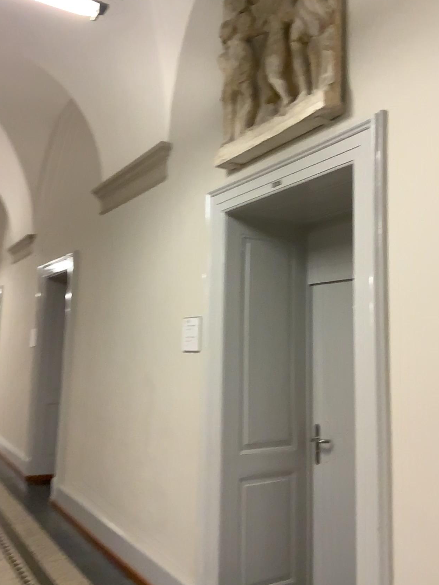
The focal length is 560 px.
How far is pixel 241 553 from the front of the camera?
3196mm

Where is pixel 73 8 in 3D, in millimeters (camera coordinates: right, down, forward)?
(-599, -1168, 2260)

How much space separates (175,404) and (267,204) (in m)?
1.41

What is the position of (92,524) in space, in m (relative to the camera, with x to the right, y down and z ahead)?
(-0.97, 1.77, 4.38)

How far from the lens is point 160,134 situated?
3983mm

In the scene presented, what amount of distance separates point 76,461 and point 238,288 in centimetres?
224

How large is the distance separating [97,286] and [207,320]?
175 cm

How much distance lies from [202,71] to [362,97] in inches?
66.2

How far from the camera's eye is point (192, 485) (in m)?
3.38

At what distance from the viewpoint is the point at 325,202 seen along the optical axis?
9.79 feet

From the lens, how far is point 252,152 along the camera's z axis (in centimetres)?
299

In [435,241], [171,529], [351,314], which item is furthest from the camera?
[171,529]

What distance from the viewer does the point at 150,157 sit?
4.02 meters

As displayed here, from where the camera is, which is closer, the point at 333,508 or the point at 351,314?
the point at 351,314

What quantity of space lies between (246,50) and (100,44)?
190 centimetres

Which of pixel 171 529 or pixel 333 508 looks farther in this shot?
pixel 171 529

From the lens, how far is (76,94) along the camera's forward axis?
4.91 m

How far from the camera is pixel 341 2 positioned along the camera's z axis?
2472mm

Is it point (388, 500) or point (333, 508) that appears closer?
point (388, 500)

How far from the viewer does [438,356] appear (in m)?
1.95

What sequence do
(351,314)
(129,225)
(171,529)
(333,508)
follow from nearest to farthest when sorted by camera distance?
(351,314) < (333,508) < (171,529) < (129,225)

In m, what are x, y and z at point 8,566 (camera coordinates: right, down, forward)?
(-1.43, 1.86, 3.91)

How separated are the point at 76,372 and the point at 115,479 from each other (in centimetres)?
89
